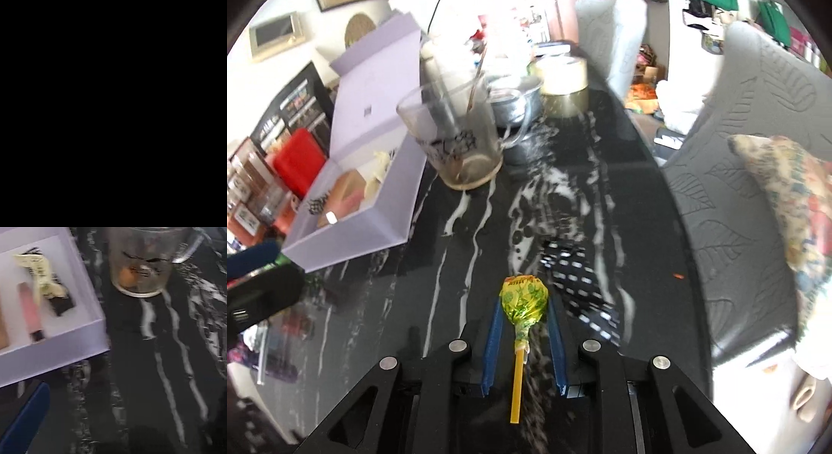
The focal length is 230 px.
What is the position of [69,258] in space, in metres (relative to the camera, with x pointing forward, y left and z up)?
(0.293, 0.062, 0.110)

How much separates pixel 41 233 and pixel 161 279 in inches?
8.32

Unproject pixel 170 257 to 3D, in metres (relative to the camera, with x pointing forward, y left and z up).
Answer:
(0.218, -0.059, 0.086)

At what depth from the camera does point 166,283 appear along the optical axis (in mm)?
292

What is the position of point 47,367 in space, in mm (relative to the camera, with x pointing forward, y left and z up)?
(229, 69, -29)

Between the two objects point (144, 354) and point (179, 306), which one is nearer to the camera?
point (144, 354)

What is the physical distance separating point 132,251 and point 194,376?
0.145 m

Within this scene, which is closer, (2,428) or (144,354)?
(2,428)

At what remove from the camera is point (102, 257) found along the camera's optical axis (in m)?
0.316

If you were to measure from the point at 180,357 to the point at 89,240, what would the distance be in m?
0.231

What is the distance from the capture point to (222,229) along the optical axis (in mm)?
364

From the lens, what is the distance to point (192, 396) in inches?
8.68

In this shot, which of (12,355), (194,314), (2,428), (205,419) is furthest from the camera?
(194,314)

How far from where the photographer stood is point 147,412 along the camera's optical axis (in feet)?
0.703

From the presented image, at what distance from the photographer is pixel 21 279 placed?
0.957ft

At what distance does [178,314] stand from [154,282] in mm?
50

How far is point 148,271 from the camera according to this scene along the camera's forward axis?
0.751ft

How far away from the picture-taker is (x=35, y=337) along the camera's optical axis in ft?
0.593

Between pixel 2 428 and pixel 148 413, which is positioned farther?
pixel 148 413

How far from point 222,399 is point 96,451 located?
139 mm

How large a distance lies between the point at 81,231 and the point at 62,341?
23.5cm

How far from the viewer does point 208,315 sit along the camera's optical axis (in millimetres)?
267

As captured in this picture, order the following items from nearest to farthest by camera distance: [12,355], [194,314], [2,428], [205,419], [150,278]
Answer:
[2,428], [12,355], [205,419], [150,278], [194,314]
